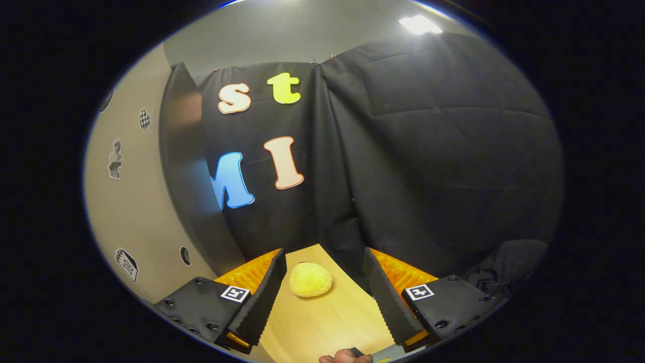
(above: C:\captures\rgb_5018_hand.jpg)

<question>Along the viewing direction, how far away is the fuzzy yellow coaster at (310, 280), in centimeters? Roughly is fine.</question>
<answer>It's about 45 centimetres away.</answer>
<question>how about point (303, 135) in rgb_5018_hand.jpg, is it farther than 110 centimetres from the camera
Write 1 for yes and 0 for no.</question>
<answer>0</answer>
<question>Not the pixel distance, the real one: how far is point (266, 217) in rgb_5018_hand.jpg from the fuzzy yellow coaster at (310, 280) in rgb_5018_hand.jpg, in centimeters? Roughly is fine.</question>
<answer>Around 47 centimetres, point to point.</answer>
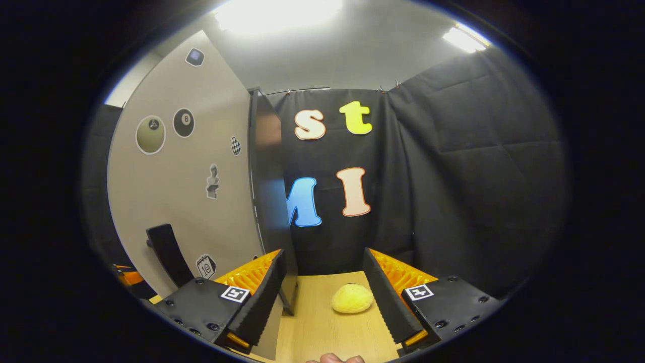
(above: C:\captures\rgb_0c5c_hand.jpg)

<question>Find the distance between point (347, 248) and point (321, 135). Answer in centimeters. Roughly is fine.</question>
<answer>Approximately 78 centimetres.</answer>
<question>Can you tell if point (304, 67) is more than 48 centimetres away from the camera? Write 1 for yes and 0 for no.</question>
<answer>1</answer>
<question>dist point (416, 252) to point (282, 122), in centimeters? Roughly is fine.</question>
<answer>I'd say 117 centimetres.</answer>
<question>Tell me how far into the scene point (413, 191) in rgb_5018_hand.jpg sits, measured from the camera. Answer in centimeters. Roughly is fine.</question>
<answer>Roughly 66 centimetres from the viewpoint.</answer>
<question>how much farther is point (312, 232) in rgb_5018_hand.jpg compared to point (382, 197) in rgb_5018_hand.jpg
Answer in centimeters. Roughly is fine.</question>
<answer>Just about 19 centimetres.</answer>
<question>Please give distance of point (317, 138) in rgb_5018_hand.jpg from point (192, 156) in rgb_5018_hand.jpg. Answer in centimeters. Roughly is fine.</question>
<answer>Estimated: 68 centimetres.</answer>
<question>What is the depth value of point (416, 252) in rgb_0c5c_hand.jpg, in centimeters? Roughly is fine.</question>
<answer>71 centimetres.</answer>
